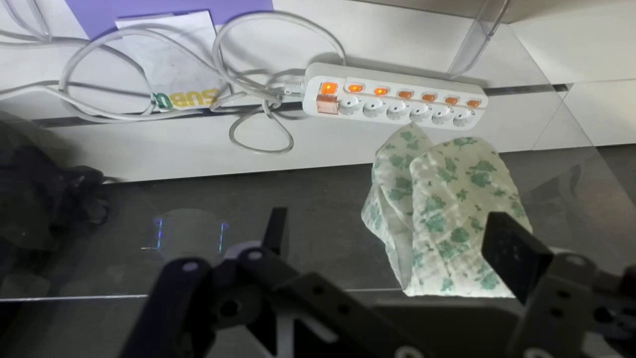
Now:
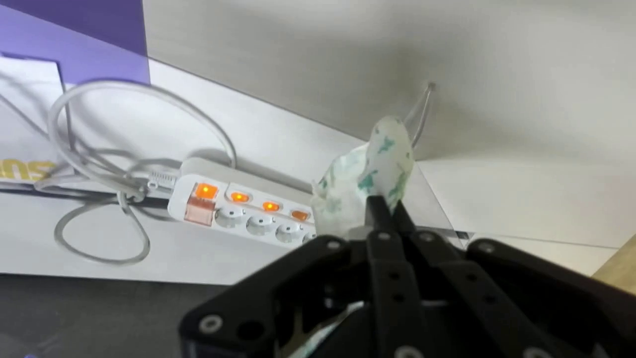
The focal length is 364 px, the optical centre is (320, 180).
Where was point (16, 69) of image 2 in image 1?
[183, 23]
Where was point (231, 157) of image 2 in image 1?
[342, 56]
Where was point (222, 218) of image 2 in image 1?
[342, 108]
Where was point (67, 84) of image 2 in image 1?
[217, 26]
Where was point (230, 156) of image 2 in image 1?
[341, 56]
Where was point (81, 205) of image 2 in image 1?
[238, 117]
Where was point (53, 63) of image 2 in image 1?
[206, 11]
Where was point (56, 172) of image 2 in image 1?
[220, 95]
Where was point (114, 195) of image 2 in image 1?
[259, 105]
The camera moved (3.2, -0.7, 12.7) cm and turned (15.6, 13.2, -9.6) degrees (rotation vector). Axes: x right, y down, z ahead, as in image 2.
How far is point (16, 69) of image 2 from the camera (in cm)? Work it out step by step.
Same point in image 1: (183, 23)
Lens distortion: small
Without the rotation = (183, 23) rotated by (-15.6, -13.2, 9.6) degrees = (116, 93)
Shift in x = 116 - 16 = 100 px
Pixels from centre = 116 - 320 = -204 px
Depth = (focal length * move right - pixels from centre * move ahead) / shift = (364 * 3.2 - (-204) * 12.7) / 100 = (1164.8 - (-2590.8)) / 100 = 3755.6 / 100 = 37.6 cm
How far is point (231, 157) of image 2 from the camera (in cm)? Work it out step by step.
Same point in image 1: (342, 56)
Lens distortion: small
Without the rotation = (342, 56) rotated by (-15.6, -13.2, 9.6) degrees = (270, 157)
Shift in x = 270 - 231 = 39 px
Pixels from centre = 270 - 320 = -50 px
Depth = (focal length * move right - pixels from centre * move ahead) / shift = (364 * 3.2 - (-50) * 12.7) / 39 = (1164.8 - (-635)) / 39 = 1799.8 / 39 = 46.1 cm
